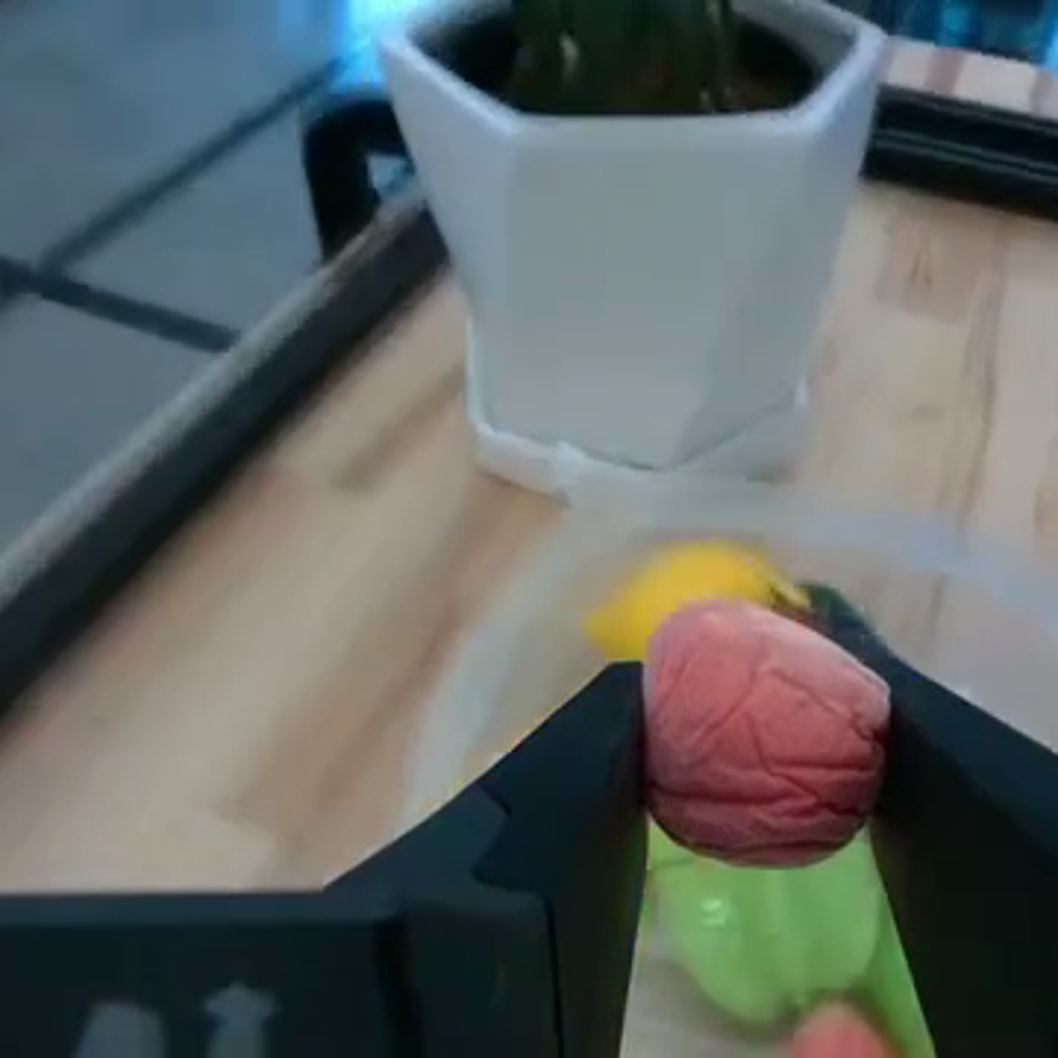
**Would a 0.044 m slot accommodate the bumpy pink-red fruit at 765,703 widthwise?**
Yes

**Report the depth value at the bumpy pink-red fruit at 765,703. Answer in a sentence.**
The bumpy pink-red fruit at 765,703 is at a depth of 0.087 m.

